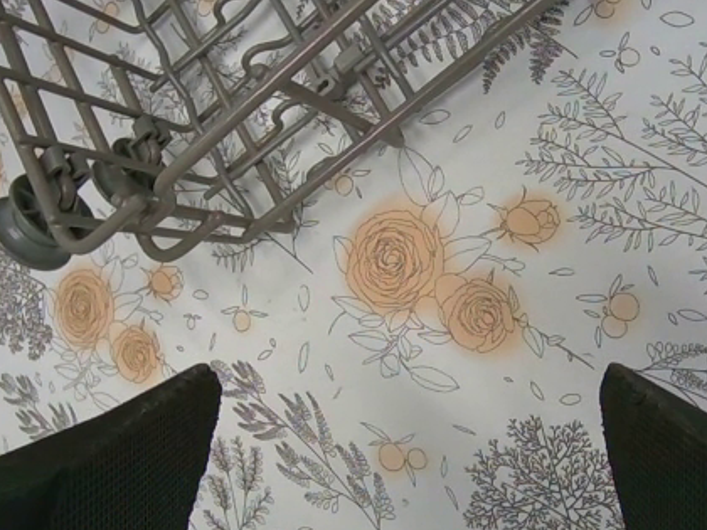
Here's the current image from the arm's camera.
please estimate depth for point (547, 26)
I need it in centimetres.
about 23.5 centimetres
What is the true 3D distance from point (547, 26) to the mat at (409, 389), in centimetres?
about 14.4 centimetres
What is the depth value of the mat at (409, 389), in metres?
about 0.256 metres
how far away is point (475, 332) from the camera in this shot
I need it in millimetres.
about 244 millimetres
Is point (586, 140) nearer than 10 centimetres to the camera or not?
no
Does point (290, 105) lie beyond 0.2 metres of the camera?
yes
